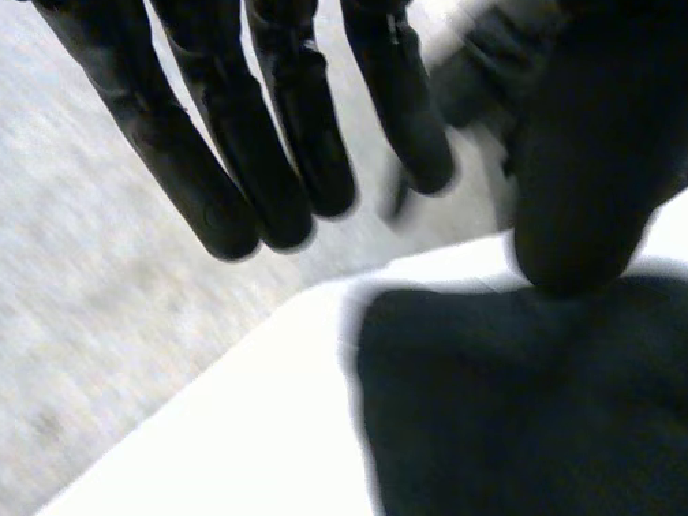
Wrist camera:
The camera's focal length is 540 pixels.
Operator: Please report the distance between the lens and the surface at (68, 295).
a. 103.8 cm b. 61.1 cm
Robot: b.
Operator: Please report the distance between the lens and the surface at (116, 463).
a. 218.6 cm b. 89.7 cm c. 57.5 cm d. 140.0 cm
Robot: c.
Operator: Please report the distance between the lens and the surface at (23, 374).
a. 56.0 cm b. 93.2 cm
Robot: a.
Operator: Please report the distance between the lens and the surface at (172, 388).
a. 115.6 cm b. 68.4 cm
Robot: b.
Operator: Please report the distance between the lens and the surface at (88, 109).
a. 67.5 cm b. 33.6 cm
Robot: a.
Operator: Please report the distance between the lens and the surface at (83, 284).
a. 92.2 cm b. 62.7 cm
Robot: b.
